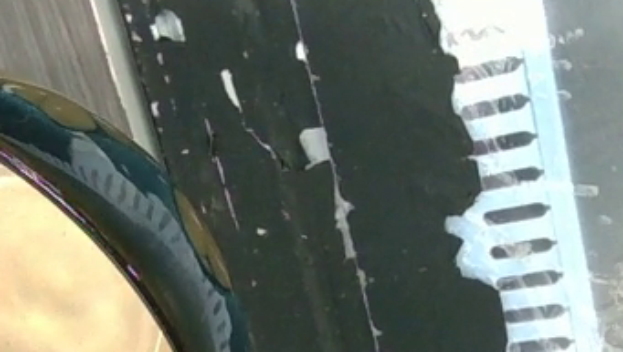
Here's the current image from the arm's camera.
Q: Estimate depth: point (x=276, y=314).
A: Somewhere near 27.6 centimetres.
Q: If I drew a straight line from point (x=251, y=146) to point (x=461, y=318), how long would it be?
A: They're about 8.8 centimetres apart.
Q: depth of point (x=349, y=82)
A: I'd estimate 25.0 centimetres.
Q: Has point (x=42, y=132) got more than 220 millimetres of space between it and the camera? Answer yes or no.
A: No.
